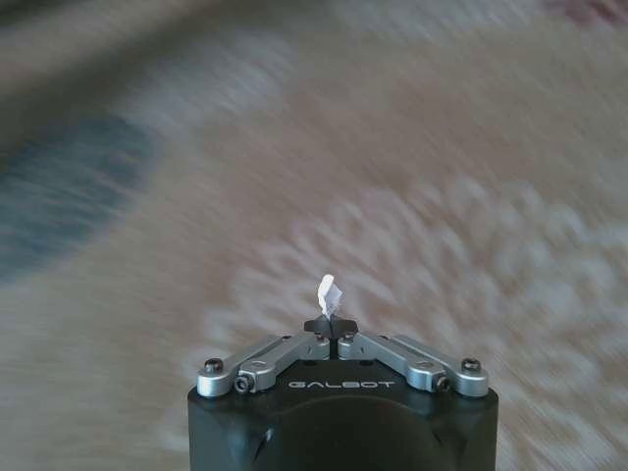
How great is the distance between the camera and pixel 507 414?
28.5 cm

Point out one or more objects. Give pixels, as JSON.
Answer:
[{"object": "small white scrap", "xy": [329, 293]}]
